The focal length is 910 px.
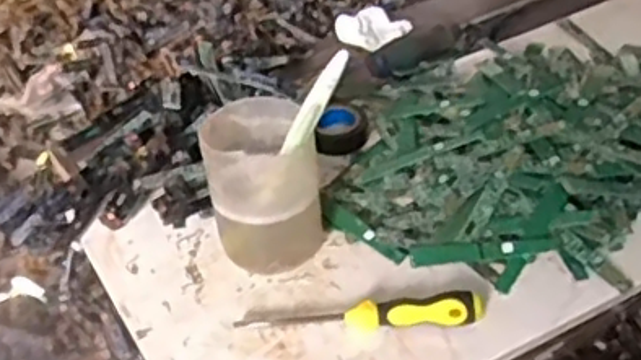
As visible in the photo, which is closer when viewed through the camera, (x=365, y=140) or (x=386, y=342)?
(x=386, y=342)

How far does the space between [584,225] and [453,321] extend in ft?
0.399

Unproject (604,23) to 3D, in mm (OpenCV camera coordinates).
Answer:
(254, -140, 830)

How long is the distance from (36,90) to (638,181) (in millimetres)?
1132

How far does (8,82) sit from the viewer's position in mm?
1545

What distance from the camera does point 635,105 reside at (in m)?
0.693

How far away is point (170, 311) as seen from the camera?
60.4 cm

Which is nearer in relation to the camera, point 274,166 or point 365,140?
point 274,166

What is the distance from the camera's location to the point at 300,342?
0.578 metres

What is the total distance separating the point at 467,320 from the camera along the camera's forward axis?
0.574 meters

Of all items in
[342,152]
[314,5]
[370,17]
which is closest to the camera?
[342,152]

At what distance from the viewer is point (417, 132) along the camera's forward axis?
2.345 feet

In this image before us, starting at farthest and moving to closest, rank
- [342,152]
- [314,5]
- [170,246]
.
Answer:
[314,5] > [342,152] > [170,246]

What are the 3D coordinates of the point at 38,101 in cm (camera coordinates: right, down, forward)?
(-47.7, -13.2, 151.0)

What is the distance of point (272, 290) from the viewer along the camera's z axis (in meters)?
0.617

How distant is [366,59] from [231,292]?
0.286 m

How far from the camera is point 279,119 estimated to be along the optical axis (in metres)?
0.620

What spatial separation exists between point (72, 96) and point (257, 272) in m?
0.985

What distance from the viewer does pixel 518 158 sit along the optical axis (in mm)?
650

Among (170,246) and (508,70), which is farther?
(508,70)

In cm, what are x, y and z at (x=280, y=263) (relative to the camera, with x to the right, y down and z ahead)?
(-2.7, 5.6, 61.6)

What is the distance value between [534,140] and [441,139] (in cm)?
6.7

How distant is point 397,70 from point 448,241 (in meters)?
0.227
